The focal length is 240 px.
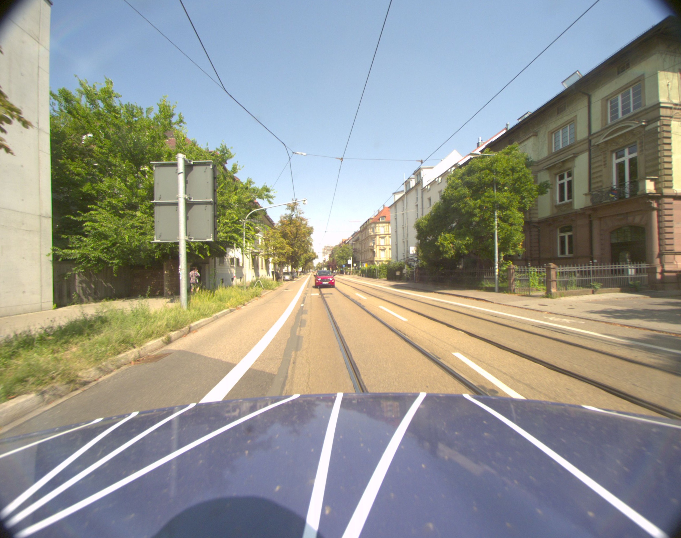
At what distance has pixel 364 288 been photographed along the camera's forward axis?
77.4 feet

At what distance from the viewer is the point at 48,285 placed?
939 cm

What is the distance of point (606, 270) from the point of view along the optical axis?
1231 cm

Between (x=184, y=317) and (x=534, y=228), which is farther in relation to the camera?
(x=534, y=228)

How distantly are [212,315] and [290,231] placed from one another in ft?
84.5

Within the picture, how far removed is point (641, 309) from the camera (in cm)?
964

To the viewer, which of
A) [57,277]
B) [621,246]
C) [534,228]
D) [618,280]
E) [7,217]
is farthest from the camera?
[534,228]

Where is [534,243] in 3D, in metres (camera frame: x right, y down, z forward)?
(15.09, -1.96, 19.09)

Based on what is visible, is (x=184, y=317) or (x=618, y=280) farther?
(x=618, y=280)

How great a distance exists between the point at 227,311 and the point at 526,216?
22295 millimetres

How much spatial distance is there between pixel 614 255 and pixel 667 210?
9.96ft

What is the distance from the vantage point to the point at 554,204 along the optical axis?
1793cm

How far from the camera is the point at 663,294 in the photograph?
12.2 m

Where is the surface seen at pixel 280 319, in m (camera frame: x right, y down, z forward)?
(-2.11, 1.78, 8.54)

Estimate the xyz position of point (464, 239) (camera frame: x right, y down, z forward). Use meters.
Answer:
(8.30, -1.95, 16.51)

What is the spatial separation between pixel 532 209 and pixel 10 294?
28.7 metres

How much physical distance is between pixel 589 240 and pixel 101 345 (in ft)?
76.9

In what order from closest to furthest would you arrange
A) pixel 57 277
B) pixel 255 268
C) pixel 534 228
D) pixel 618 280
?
pixel 57 277 < pixel 618 280 < pixel 534 228 < pixel 255 268

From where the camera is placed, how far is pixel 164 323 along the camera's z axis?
6.08 m

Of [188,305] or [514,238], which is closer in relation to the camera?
[188,305]

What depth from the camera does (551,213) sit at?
1809cm

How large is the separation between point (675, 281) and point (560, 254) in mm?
5832

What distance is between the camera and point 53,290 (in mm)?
9978
